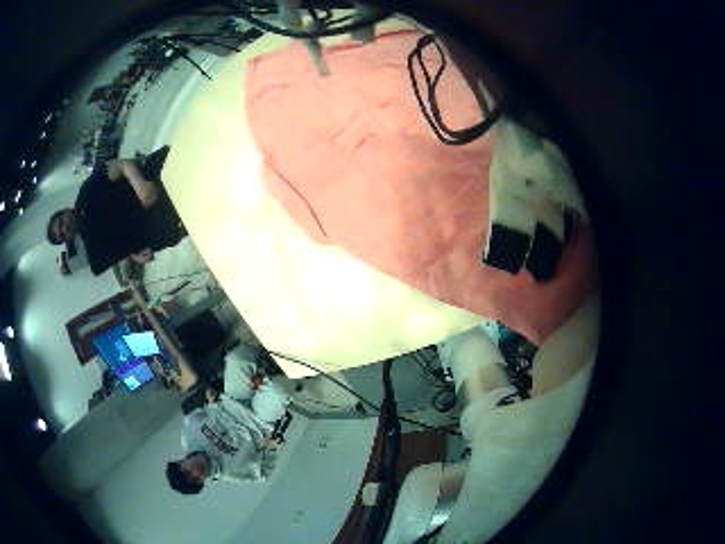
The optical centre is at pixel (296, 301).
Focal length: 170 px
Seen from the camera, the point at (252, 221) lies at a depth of 29.9 centimetres.
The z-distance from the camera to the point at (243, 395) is 97.6 centimetres.
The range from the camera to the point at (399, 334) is 26.1 centimetres.
